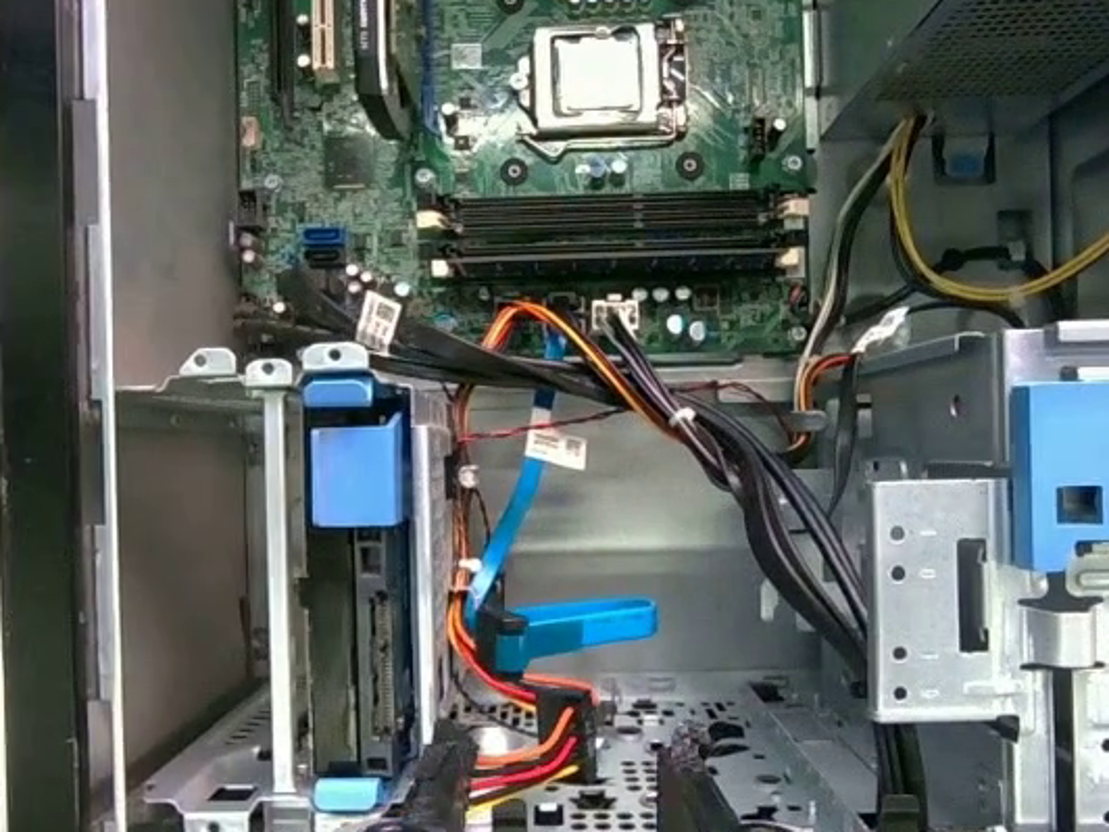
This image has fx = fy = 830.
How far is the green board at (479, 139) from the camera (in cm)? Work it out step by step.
Actual size ≈ 24.0 cm
Edges: (242, 146), (803, 130)
Size in the image = √((803 − 242)² + (146 − 130)²) = 561 px
Depth = focal length × actual size ÷ size in the image = 830 × 24.0 ÷ 561 = 35.5 cm
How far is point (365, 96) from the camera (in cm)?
29.4
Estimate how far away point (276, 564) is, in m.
0.22
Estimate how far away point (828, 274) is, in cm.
34.4
